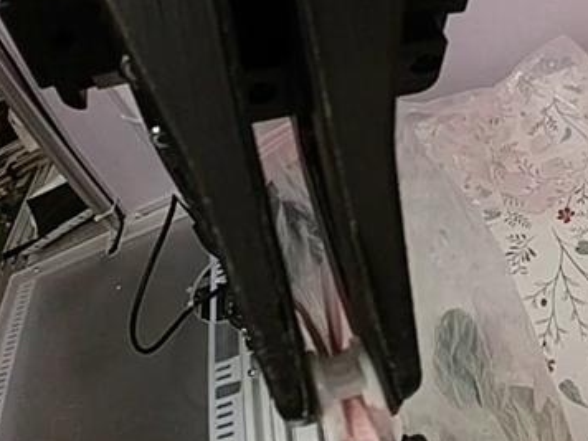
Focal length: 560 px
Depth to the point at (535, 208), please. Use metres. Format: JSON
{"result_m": 0.530}
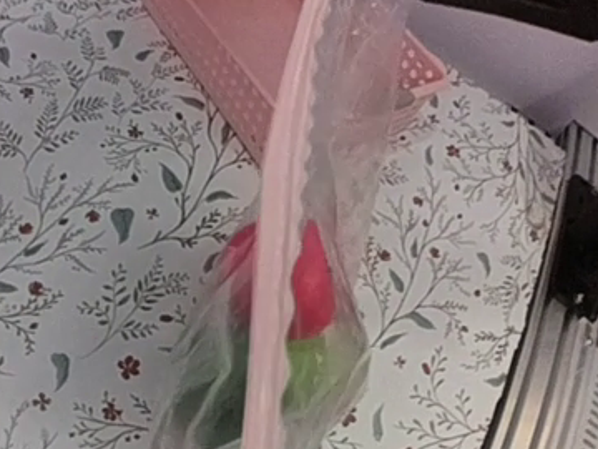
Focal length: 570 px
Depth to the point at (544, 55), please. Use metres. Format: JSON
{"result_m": 0.708}
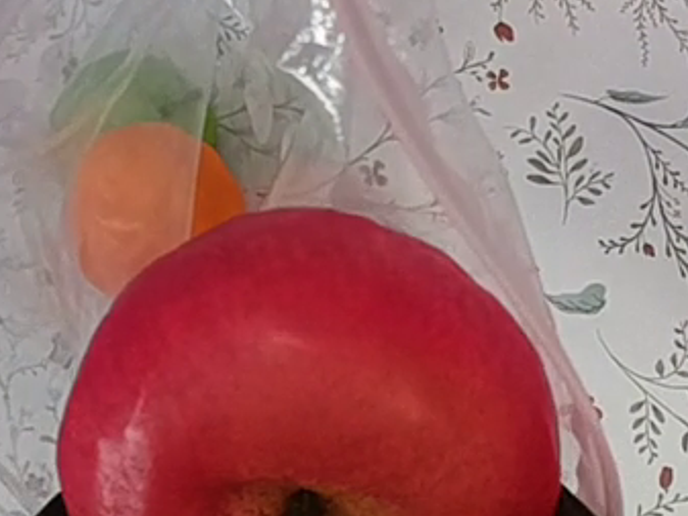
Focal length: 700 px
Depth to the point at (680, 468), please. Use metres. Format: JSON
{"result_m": 0.268}
